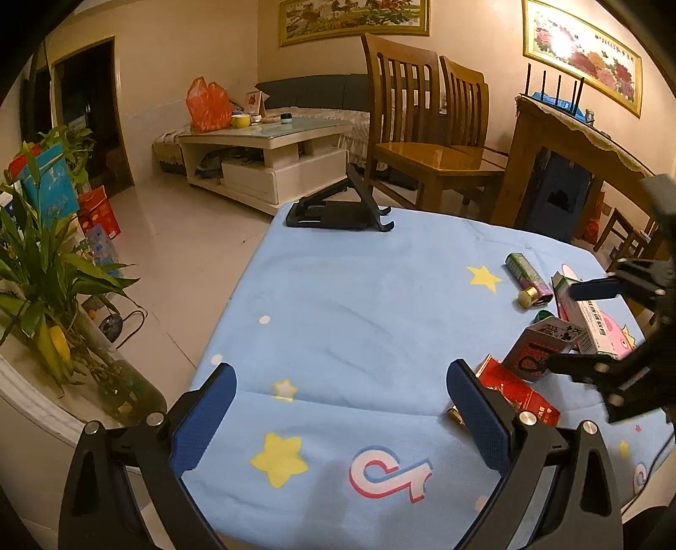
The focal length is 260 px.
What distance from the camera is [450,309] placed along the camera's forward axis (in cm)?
24.5

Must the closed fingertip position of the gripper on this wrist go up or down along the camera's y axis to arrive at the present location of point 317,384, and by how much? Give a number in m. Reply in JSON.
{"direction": "down", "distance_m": 0.035}

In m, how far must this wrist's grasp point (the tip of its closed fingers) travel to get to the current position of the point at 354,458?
0.078

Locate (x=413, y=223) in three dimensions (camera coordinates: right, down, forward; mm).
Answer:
(109, -101, 365)

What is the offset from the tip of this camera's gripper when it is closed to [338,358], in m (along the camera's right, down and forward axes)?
(-0.001, 0.019, 0.074)

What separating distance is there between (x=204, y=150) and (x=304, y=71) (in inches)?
68.47

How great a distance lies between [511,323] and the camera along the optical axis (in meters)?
0.231

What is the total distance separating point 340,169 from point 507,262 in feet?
4.457

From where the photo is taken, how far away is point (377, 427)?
0.163 meters

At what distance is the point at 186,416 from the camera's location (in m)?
0.065

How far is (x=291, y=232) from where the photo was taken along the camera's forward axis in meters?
0.339

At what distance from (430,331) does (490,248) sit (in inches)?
7.79

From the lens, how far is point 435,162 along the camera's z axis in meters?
0.750

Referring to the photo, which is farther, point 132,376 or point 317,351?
point 132,376

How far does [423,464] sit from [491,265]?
0.862 feet

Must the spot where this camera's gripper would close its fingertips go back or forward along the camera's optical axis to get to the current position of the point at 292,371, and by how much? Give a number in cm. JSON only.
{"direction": "forward", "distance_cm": 6.4}

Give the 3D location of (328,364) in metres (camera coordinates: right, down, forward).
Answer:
(-0.010, 0.057, 0.201)

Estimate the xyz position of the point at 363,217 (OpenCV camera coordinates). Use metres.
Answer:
(0.032, -0.102, 0.347)

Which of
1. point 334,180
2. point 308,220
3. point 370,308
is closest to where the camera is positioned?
point 370,308

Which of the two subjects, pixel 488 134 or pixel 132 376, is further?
pixel 488 134

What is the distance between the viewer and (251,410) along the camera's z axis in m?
0.169

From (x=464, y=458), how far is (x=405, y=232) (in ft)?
0.944

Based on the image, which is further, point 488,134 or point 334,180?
point 488,134

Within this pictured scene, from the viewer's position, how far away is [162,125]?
1.960 meters

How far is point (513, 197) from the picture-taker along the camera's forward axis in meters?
0.737

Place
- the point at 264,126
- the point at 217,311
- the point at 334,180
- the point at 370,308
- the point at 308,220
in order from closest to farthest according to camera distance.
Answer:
the point at 370,308, the point at 308,220, the point at 217,311, the point at 264,126, the point at 334,180

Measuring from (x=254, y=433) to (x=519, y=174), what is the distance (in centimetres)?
99.6
